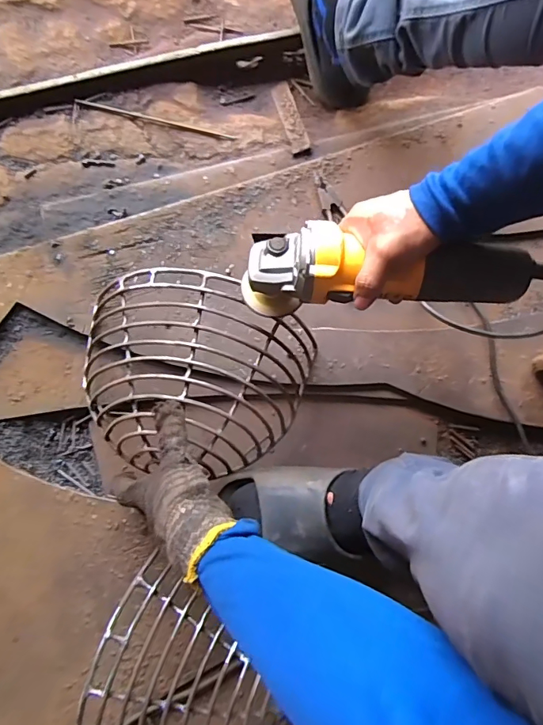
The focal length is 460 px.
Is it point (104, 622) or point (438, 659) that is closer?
point (438, 659)

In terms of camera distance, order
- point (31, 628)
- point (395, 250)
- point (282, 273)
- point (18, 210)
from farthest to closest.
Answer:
point (18, 210)
point (31, 628)
point (282, 273)
point (395, 250)

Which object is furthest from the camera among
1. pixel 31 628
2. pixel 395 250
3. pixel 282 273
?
pixel 31 628

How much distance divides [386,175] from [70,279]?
436mm

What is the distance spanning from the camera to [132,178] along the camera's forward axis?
2.059 feet

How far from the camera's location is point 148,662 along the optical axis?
54.3 cm

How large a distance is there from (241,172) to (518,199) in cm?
37.4

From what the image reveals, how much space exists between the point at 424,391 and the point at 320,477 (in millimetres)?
194

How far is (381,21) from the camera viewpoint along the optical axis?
51.2 centimetres

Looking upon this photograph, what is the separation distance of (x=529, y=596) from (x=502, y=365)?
1.625 ft

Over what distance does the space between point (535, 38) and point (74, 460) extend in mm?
671

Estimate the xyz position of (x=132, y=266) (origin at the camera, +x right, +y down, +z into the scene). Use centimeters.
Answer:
(-17.7, -12.2, 58.2)

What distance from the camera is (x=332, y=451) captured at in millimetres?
602

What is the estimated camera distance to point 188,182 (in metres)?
0.622

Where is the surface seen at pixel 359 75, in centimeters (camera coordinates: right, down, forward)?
(11.3, -36.6, 58.5)

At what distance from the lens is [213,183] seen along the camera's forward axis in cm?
62.1

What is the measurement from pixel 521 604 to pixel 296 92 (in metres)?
0.702

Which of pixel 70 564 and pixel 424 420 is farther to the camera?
pixel 424 420

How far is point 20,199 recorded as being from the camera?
2.015ft

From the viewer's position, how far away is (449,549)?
0.240 meters

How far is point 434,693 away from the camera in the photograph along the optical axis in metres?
0.229

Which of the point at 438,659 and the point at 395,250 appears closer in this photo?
the point at 438,659

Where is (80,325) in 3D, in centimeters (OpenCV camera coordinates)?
(-23.8, -4.6, 57.1)
